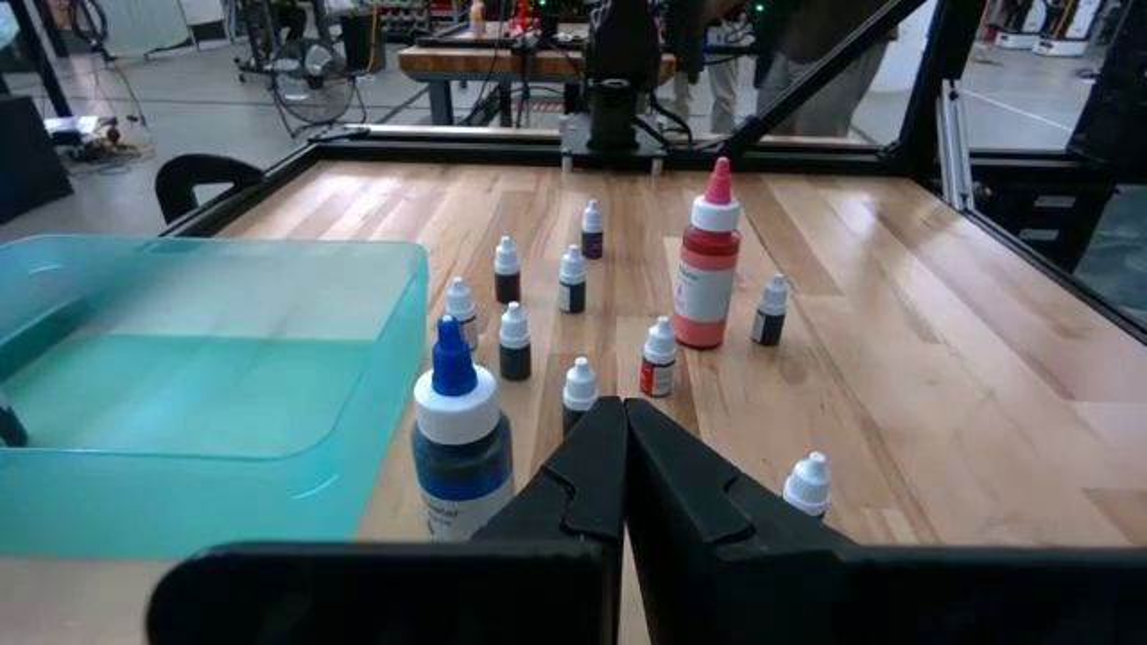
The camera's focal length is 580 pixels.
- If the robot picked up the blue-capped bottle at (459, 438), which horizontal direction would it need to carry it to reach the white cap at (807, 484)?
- Right.
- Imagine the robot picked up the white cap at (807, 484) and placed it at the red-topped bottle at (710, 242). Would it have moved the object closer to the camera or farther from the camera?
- Farther.
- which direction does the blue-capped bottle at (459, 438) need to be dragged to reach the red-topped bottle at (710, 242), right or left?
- Right.
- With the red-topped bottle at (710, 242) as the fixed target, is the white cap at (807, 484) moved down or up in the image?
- Up.
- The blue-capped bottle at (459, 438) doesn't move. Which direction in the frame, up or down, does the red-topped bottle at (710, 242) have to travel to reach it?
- Down.
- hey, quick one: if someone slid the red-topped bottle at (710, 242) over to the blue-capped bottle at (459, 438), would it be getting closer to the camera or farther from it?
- Closer.
